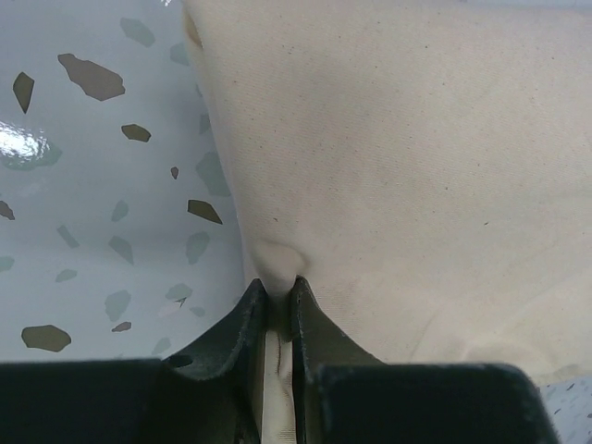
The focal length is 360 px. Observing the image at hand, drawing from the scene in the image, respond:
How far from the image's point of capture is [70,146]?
132mm

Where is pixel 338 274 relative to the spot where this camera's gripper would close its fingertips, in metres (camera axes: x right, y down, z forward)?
(0.025, -0.002, 0.019)

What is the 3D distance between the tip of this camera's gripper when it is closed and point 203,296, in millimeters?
53

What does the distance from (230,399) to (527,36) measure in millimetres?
168

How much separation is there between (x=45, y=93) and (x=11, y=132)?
1.8 cm

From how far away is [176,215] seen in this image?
0.516ft

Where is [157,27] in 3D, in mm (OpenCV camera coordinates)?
(-51, -70, 126)

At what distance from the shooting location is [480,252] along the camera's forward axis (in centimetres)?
18.1

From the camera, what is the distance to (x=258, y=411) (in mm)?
103

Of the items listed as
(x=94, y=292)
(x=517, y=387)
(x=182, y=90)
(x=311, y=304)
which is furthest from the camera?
(x=94, y=292)

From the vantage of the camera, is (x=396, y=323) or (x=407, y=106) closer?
(x=407, y=106)

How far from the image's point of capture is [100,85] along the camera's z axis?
5.01 inches

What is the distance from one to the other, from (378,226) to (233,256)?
0.07 metres

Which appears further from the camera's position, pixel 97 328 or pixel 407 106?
pixel 97 328

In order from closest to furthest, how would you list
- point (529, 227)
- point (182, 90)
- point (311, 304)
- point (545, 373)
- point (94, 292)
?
point (311, 304) < point (182, 90) < point (94, 292) < point (529, 227) < point (545, 373)

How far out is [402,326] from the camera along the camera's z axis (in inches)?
7.77

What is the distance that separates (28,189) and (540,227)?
23.0 centimetres

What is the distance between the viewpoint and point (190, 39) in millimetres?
130

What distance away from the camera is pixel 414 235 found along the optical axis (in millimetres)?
166

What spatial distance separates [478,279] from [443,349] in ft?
0.17

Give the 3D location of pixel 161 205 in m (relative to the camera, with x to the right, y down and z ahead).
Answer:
(-0.060, -0.008, 0.153)

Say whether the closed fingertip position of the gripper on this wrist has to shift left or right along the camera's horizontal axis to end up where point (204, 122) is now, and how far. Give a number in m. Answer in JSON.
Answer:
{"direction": "left", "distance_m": 0.031}

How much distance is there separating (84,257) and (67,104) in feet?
0.20

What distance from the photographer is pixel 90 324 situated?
0.535ft

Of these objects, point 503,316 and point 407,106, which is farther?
point 503,316

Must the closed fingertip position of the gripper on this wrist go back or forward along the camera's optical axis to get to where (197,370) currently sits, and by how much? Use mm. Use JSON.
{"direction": "back", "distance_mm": 85}

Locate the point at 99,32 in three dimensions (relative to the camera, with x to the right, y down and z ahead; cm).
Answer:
(-6.9, -6.5, 12.1)
